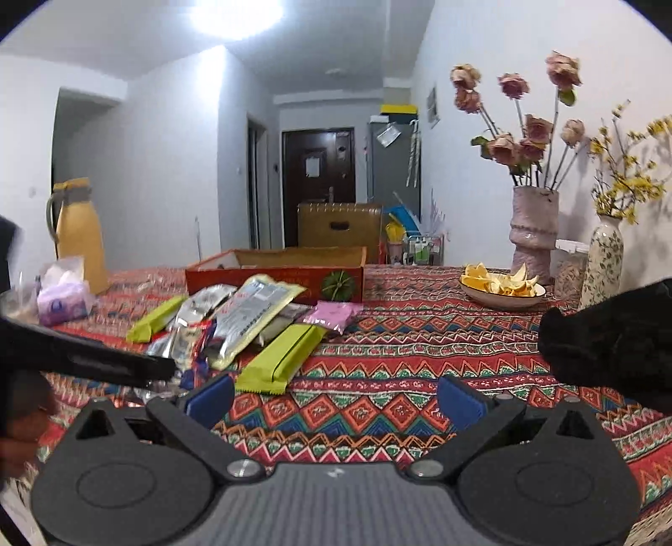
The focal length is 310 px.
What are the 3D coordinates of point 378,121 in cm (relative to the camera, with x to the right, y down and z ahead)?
(41.9, -189.0, 283.6)

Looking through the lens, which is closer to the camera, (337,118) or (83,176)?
(83,176)

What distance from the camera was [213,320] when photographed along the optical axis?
379mm

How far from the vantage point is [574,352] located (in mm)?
264

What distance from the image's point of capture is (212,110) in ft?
8.164

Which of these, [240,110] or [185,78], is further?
[240,110]

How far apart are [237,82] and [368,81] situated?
1.893 m

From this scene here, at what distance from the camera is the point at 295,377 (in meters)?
0.321

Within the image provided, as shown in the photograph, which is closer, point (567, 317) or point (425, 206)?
point (567, 317)

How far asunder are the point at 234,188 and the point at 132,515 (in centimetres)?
356.6

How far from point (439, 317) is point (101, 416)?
469 mm

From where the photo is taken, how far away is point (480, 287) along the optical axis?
1.798ft

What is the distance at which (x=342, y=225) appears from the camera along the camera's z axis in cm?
142.4

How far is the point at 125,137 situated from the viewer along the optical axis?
2.597 meters

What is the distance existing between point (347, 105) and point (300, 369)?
5.056 meters

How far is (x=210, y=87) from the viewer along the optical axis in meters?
2.403

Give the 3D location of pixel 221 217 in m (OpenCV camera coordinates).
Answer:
(-1.170, -0.864, 2.929)

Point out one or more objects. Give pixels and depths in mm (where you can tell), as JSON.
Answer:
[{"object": "yellow thermos", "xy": [80, 235], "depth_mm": 566}, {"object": "tissue pack", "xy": [63, 298]}, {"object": "patterned red tablecloth", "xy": [399, 378], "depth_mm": 311}]
